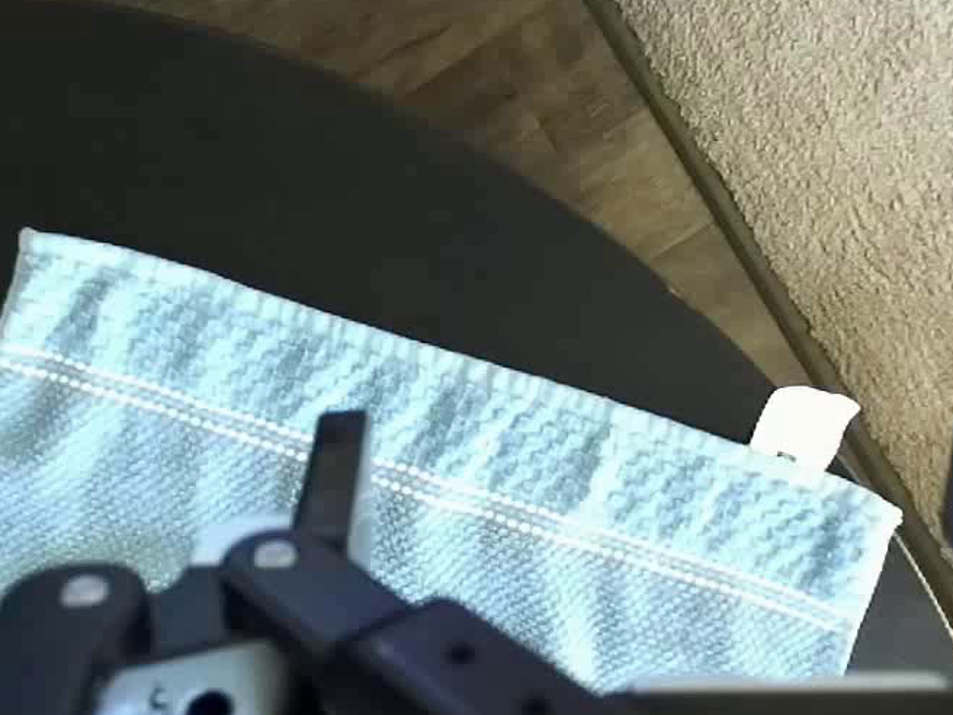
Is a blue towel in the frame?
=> Yes.
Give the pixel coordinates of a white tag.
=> 802,426
